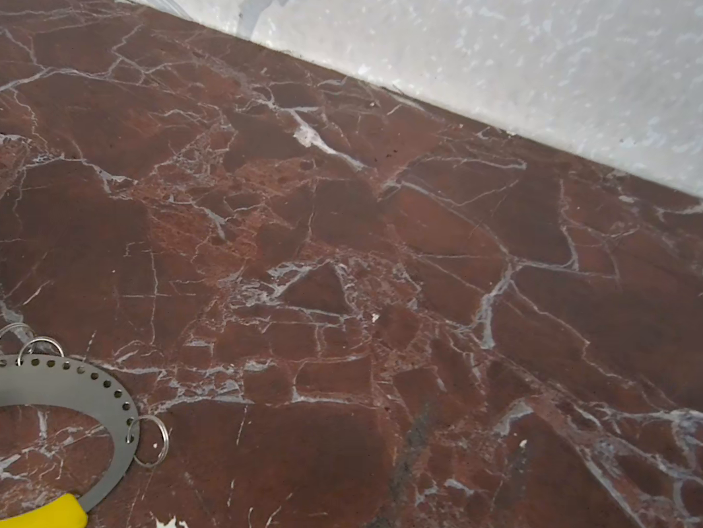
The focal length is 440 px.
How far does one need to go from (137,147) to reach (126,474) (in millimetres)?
230

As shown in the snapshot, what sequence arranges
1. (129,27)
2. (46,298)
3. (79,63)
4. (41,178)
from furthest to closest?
(129,27) → (79,63) → (41,178) → (46,298)

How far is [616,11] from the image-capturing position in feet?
1.403

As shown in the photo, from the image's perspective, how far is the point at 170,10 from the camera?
18.95 inches

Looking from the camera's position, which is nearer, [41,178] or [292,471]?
[292,471]

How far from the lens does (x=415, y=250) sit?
0.336 metres

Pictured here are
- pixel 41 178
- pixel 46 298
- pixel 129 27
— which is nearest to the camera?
pixel 46 298

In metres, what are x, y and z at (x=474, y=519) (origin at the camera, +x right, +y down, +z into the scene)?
(0.059, 0.121, 0.235)

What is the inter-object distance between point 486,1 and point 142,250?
352 mm

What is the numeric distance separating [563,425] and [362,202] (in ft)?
0.606

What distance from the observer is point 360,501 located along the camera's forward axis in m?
0.221

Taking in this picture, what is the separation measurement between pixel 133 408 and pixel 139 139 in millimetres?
207

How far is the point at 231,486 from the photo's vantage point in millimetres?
204

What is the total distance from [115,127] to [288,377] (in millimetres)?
234

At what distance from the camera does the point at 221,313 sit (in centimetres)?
25.9

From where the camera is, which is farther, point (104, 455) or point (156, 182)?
point (156, 182)

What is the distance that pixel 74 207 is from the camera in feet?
0.895

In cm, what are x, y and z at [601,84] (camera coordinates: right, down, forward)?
(20.4, -14.1, 46.3)

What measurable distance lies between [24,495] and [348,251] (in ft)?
0.766

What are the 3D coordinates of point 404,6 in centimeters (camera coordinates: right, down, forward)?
(4.0, -21.5, 44.8)

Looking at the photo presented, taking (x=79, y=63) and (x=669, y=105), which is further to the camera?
(x=669, y=105)

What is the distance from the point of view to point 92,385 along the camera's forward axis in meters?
0.207

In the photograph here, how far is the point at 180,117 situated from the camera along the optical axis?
355 millimetres
